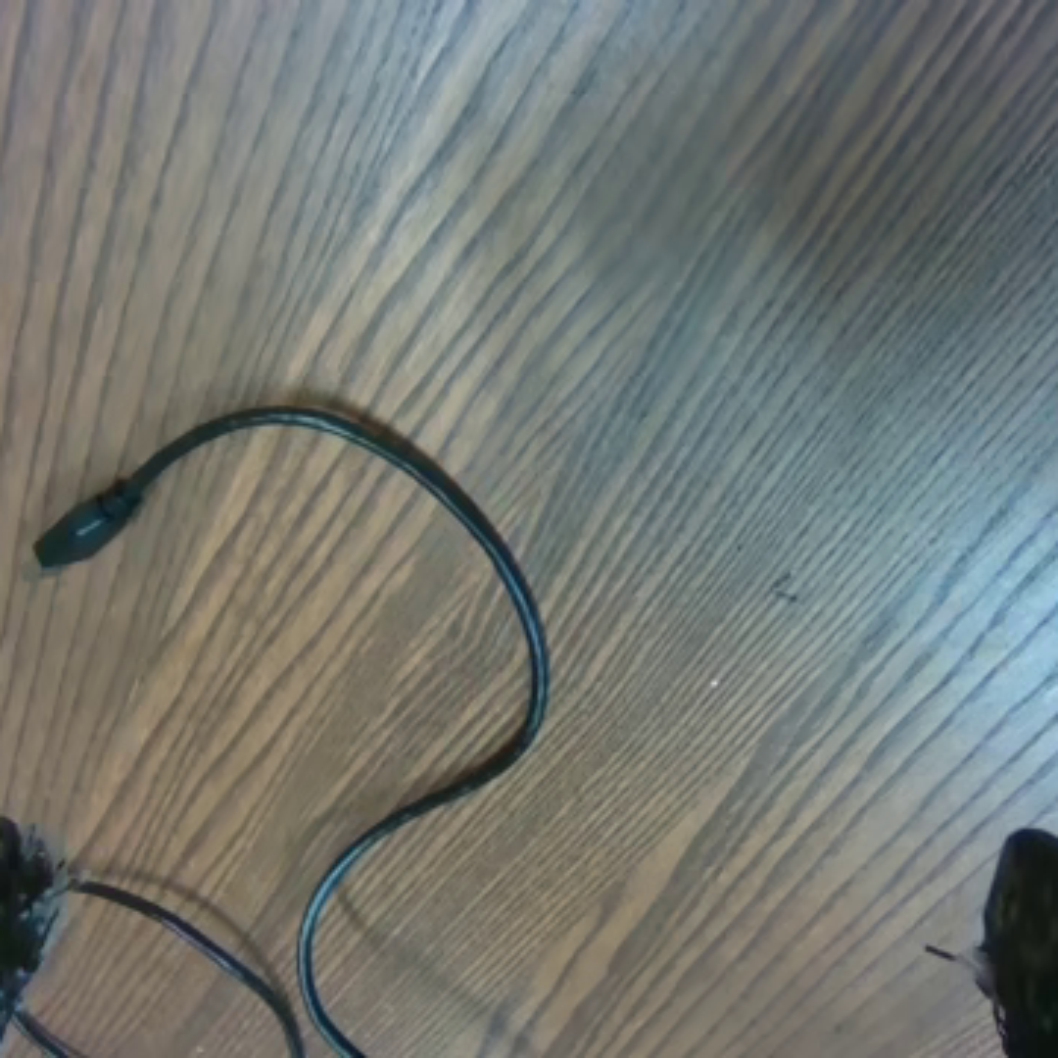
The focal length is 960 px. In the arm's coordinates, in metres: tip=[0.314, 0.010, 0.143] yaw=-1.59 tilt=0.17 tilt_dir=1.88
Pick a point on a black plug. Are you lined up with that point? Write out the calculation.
Black plug: at (98, 518)
Spot straight below the gripper: (635, 375)
Error right in the picture ~ -0.153 m
Error up in the picture ~ -0.051 m
Picture right, in the arm's axes = (cos(yaw), sin(yaw)) = (cos(-1.59), sin(-1.59)) = (-0.019, -1.000)
Picture up, in the arm's axes = (-sin(yaw), cos(yaw)) = (1.000, -0.019)
Move = error right * picture right + error up * picture up = -0.153 * (-0.019, -1.000) + (-0.051) * (1.000, -0.019) = (-0.048, 0.154) m
Target = tip + move = (0.314, 0.010) + (-0.048, 0.154) = (0.266, 0.164) m
Length of the move = sqrt((-0.048)**2 + 0.154**2) = 0.161 m
Lined up (within 0.02 m)? 0.161 >= 0.02, so no
